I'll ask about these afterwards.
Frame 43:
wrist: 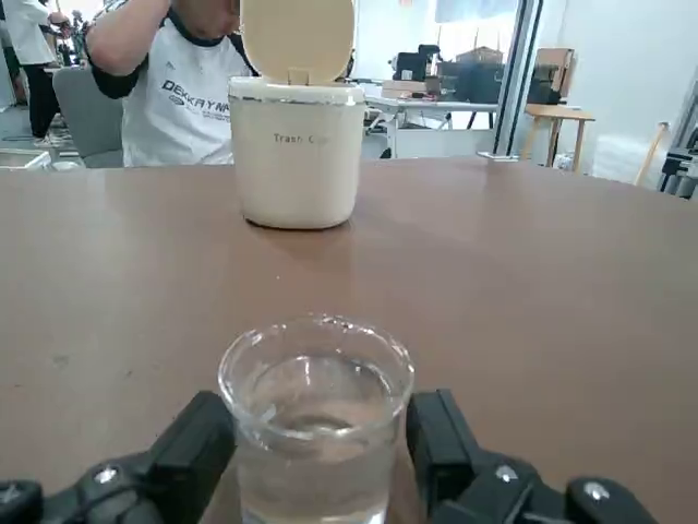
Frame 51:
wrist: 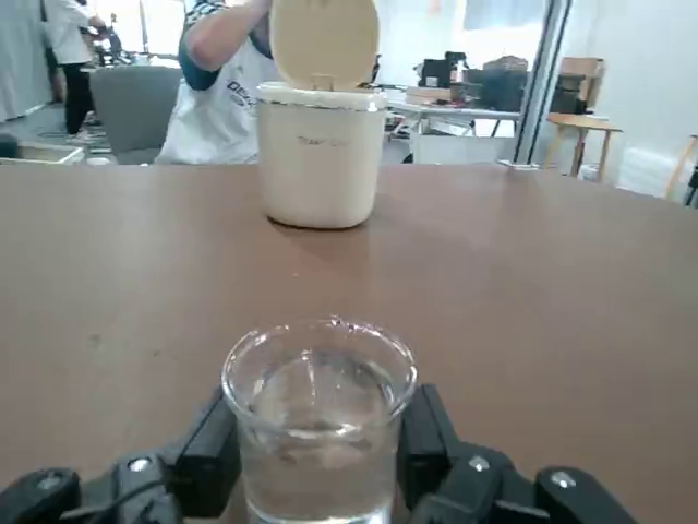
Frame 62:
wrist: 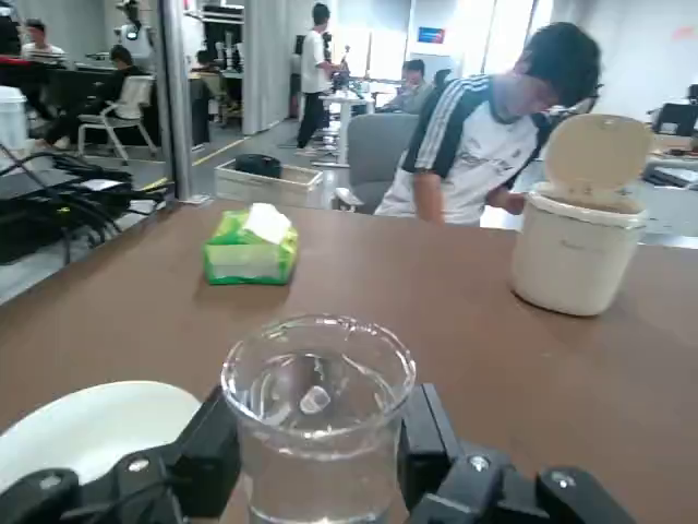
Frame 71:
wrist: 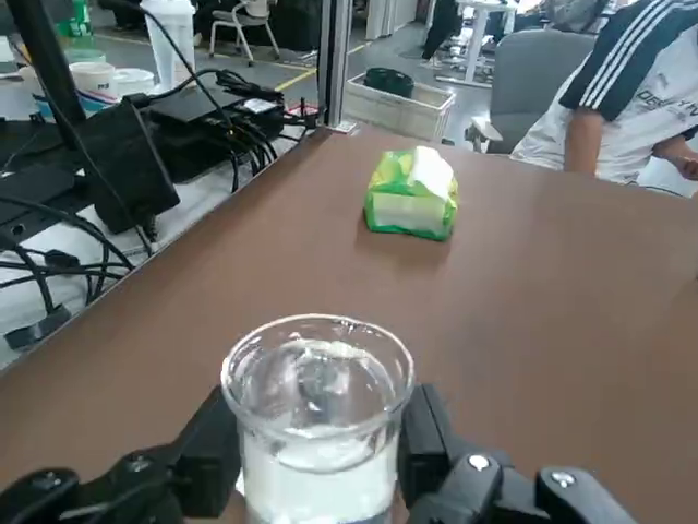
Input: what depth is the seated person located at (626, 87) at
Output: 96.1 cm
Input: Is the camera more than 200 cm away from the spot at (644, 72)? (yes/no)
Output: no
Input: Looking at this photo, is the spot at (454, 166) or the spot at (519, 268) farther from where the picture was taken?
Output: the spot at (454, 166)
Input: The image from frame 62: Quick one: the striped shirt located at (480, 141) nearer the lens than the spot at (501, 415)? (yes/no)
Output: no
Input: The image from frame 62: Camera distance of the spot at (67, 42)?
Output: 474.2 cm
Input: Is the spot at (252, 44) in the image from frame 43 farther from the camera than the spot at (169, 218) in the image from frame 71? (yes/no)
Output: no
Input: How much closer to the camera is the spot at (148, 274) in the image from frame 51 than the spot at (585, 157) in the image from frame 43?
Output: 335.4 cm
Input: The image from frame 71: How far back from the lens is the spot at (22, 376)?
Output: 31.2 cm
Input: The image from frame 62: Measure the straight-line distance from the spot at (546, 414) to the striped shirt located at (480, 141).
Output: 100.1 cm
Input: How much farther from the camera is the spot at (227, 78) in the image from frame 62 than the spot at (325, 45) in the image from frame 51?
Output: 568.8 cm
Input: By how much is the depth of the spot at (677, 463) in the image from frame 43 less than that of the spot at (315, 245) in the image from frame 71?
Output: 29.3 cm
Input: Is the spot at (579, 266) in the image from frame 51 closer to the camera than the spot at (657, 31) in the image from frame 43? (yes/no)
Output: yes
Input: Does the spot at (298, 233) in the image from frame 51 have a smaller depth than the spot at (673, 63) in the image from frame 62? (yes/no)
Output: yes
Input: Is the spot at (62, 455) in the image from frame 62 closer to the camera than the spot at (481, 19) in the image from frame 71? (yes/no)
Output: yes
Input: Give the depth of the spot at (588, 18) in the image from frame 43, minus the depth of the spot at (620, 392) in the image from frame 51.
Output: 345.1 cm
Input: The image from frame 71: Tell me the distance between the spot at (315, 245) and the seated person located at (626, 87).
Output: 91.1 cm
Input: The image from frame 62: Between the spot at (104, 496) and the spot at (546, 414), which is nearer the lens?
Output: the spot at (104, 496)
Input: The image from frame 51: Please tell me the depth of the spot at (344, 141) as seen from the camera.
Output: 40.0 cm
